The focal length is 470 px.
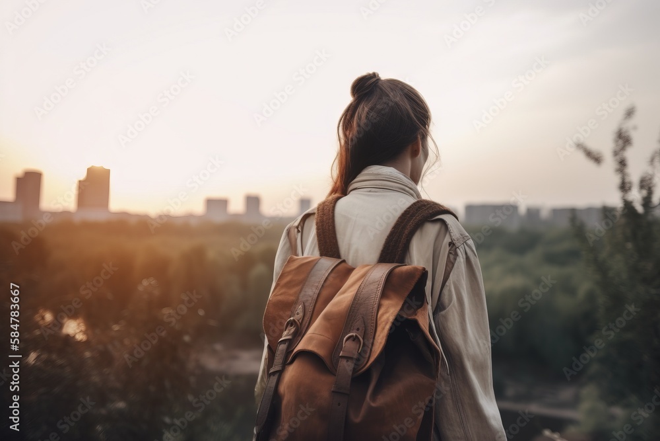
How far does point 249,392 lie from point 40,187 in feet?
6.29

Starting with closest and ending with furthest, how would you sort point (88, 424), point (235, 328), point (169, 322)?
point (88, 424) → point (169, 322) → point (235, 328)

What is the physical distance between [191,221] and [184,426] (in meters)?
1.33

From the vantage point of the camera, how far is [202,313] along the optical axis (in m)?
3.19

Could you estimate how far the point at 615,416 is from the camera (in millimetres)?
3119

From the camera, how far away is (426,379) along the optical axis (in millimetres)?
798

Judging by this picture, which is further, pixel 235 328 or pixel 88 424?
pixel 235 328

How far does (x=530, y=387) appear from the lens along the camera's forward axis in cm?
428

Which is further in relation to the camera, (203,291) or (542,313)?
(542,313)

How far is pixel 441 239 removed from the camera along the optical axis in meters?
0.98

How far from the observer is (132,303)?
9.34ft

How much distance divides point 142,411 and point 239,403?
81cm

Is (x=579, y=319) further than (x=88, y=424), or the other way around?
(x=579, y=319)

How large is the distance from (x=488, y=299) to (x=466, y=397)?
3.63 m

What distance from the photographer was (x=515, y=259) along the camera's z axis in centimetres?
447

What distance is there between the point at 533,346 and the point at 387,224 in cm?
385

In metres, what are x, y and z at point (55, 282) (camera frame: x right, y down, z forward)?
(-1.52, 0.34, 2.61)

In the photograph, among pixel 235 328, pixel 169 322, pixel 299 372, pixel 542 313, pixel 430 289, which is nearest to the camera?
pixel 299 372

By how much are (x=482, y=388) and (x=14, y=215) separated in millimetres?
2585

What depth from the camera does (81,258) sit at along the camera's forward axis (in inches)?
110

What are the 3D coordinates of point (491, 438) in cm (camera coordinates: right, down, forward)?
(31, 41, 89)

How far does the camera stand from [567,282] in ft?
13.6

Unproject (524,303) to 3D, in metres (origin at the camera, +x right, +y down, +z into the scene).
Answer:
(1.71, 0.73, 4.15)
